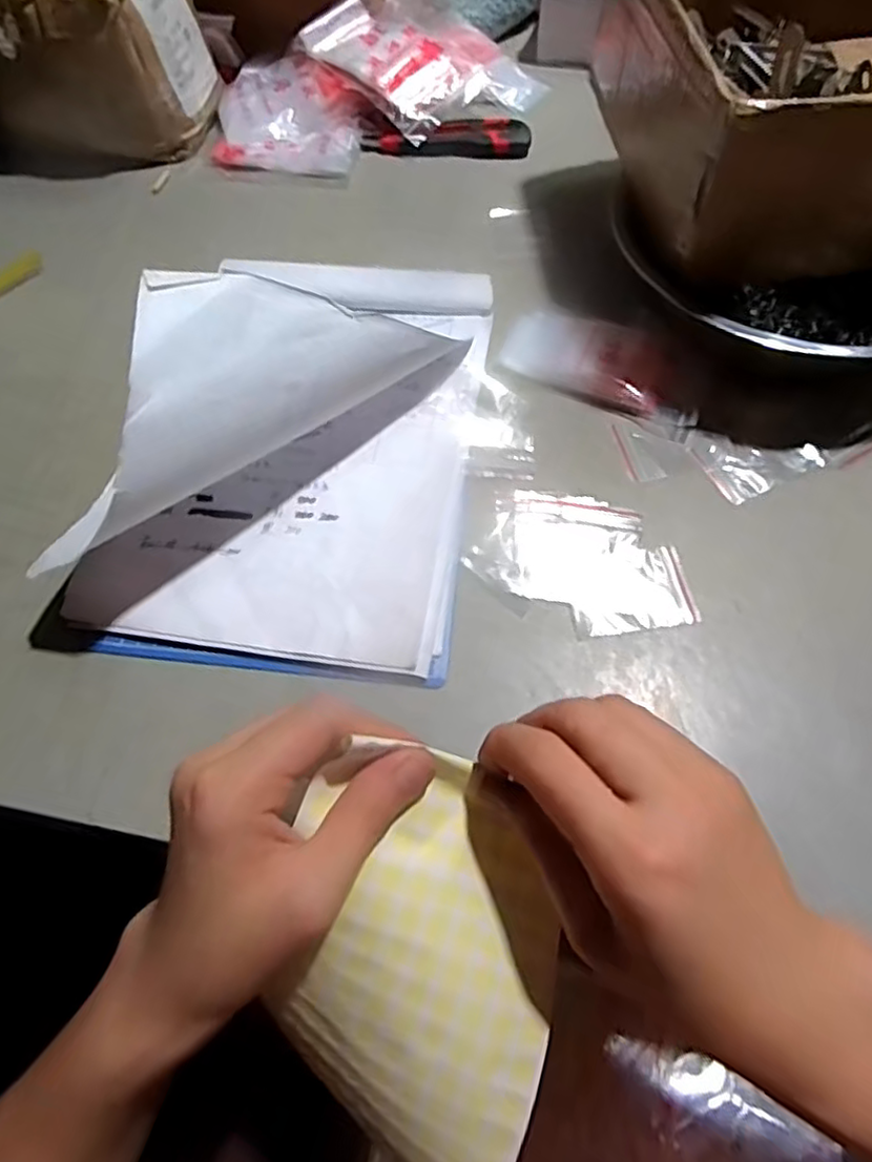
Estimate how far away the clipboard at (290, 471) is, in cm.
39.9
